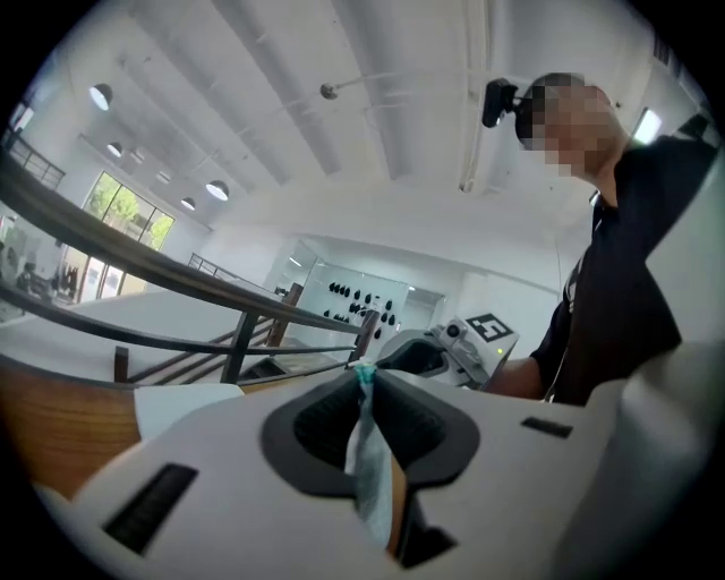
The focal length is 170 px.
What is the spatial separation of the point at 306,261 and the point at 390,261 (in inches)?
91.16

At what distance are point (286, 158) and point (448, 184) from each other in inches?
134.18

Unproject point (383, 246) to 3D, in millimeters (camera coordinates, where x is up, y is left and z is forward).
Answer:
(588, -298, 2425)

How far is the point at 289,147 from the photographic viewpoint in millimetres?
2776

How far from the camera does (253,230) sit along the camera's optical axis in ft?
12.394

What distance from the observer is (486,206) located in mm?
2076

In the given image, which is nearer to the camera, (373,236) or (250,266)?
(373,236)

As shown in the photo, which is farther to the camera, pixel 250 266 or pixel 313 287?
pixel 313 287

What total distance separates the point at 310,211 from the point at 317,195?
42.8 centimetres

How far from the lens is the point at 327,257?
187.69 inches

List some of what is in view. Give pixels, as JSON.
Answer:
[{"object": "pouch", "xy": [365, 453]}]

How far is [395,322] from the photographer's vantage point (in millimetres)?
3954

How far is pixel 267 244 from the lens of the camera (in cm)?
340.2

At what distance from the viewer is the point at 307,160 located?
3.017 metres

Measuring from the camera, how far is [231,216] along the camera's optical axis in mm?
4244

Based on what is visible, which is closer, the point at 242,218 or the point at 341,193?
the point at 341,193

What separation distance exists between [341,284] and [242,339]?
159.95 inches

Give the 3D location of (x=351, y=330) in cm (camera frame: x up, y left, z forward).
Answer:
(-41.2, 10.5, 157.6)
